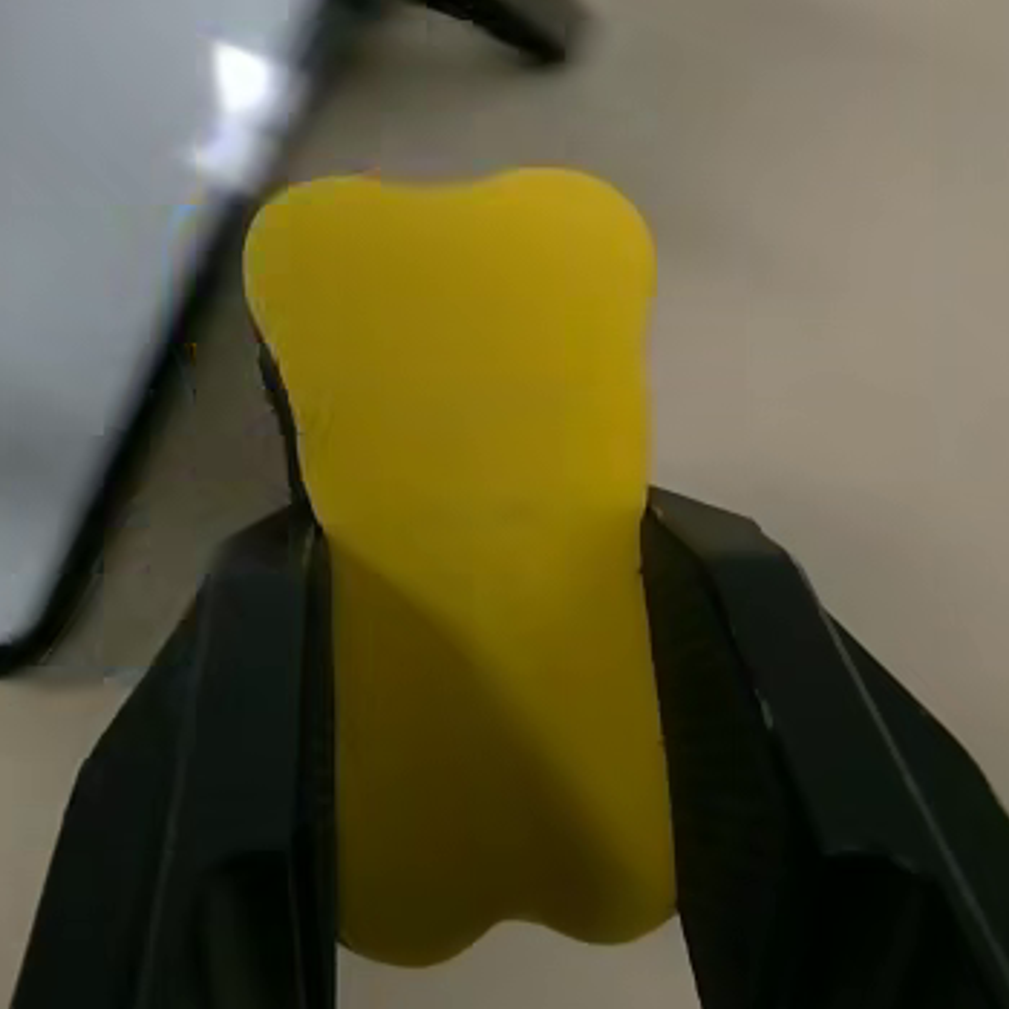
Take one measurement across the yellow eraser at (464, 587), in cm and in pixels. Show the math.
Physical size ≈ 6.2 cm
Edge pixels: (446, 183), (481, 935)
Size in the image = √((481 − 446)² + (935 − 183)²) = 753 px
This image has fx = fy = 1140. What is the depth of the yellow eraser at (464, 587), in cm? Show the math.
Distance from the camera = focal length × physical size / size in the image = 1140 × 6.2 / 753 = 9.4 cm
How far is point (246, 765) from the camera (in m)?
0.07
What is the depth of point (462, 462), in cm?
9.4
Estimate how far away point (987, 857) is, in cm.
6.2
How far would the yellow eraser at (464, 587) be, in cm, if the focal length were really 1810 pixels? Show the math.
Distance from the camera = focal length × physical size / size in the image = 1810 × 6.2 / 753 = 14.9 cm
